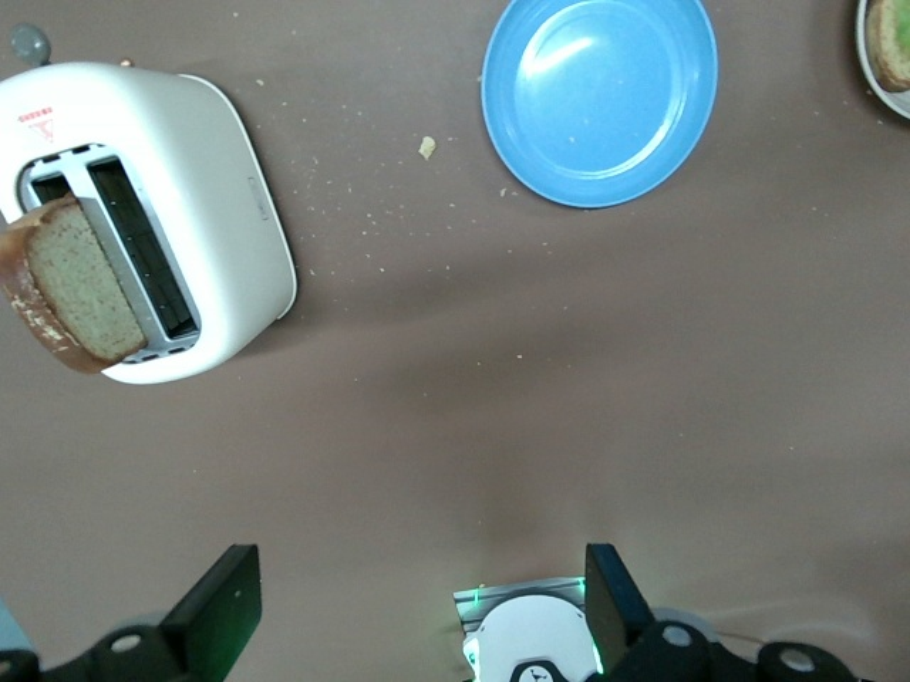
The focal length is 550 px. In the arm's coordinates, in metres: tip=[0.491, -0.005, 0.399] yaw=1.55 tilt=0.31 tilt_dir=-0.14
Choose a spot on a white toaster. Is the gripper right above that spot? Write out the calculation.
White toaster: at (215, 183)
Where the gripper would land: (463, 250)
Gap right in the image: about -0.182 m
Gap up in the image: about 0.079 m
Image right, in the arm's axes = (cos(yaw), sin(yaw)) = (cos(1.55), sin(1.55)) = (0.021, 1.000)
Image up, in the arm's axes = (-sin(yaw), cos(yaw)) = (-1.000, 0.021)
Move = gap right * image right + gap up * image up = -0.182 * (0.021, 1.000) + 0.079 * (-1.000, 0.021) = (-0.083, -0.180) m
Goal = tip + move = (0.491, -0.005) + (-0.083, -0.180) = (0.408, -0.185) m
Length of the move = sqrt((-0.083)^2 + (-0.180)^2) = 0.198 m
Lined up (within 0.02 m)? 0.198 >= 0.02, so no
